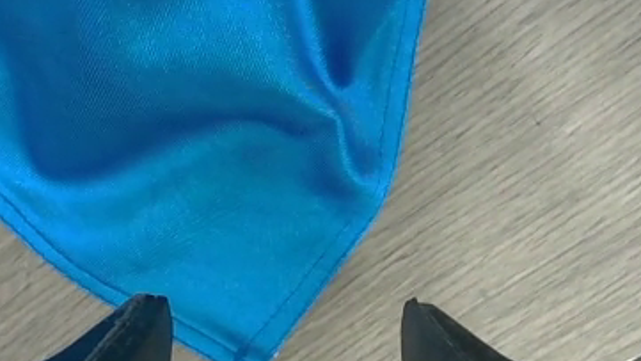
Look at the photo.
Q1. Could you estimate how far the bright blue shiny cloth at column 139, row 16 is from the camera? I need it in inches. A rough figure will do.
A1. 6

Q2. Which way must you shift to be aligned with the bright blue shiny cloth: left or right?
A2. left

